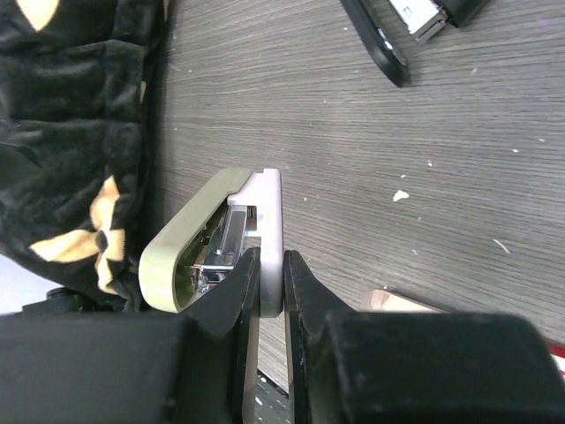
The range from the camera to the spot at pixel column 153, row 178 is 19 inches.
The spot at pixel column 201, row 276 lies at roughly 5 inches from the camera.
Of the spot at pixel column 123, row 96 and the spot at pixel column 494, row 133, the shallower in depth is the spot at pixel column 494, row 133.
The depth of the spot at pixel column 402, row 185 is 9 inches.
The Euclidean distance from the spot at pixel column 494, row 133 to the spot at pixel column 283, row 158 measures 6 inches.
